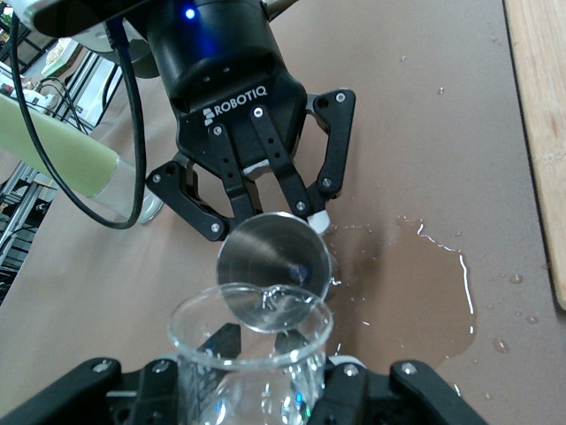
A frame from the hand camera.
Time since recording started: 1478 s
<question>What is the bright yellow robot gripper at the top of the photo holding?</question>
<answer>The gripper at the top is black, not yellow, and it is holding a metal cup.</answer>
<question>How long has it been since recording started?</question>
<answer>1478 seconds</answer>
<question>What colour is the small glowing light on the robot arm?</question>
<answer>The small glowing light is blue.</answer>
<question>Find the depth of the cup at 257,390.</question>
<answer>It's roughly 3.8 inches from the lens.</answer>
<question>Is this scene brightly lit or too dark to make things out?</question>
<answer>Brightly lit</answer>
